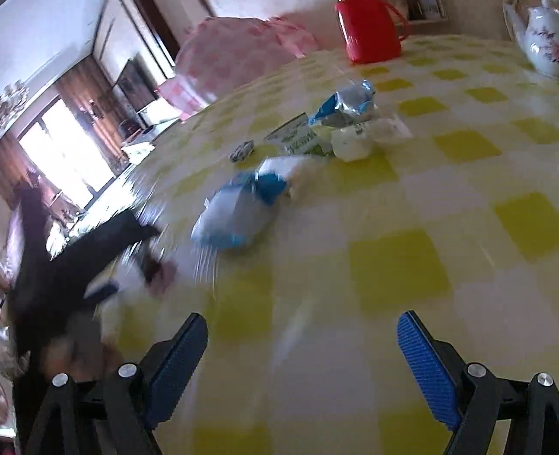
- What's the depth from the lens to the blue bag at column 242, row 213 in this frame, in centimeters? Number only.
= 20.5
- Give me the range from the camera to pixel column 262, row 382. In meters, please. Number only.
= 0.136
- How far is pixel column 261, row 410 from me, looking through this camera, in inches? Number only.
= 4.9
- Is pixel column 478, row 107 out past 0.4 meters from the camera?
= nope
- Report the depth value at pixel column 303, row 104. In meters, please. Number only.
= 0.427
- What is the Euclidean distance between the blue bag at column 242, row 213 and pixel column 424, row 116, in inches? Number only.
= 9.4
